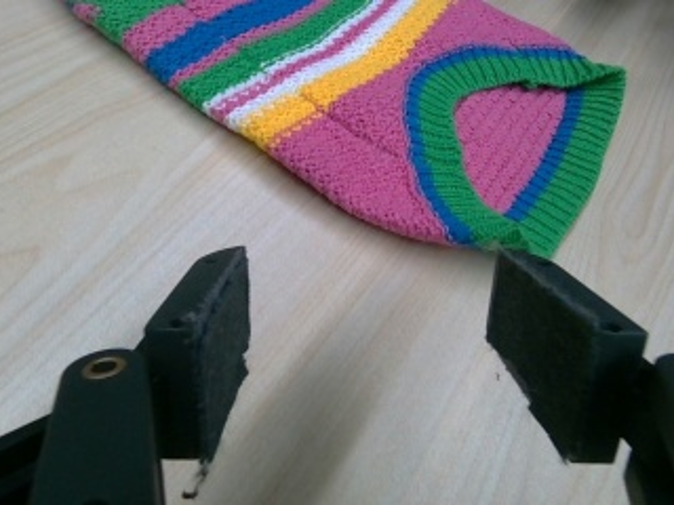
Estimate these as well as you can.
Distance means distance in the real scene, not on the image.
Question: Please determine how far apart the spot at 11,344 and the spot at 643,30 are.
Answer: ~35.6 centimeters

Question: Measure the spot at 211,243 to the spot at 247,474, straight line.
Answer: ~7.3 centimeters

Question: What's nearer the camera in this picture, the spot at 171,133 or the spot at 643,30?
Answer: The spot at 171,133

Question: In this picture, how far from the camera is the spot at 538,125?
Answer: ~20.9 centimeters

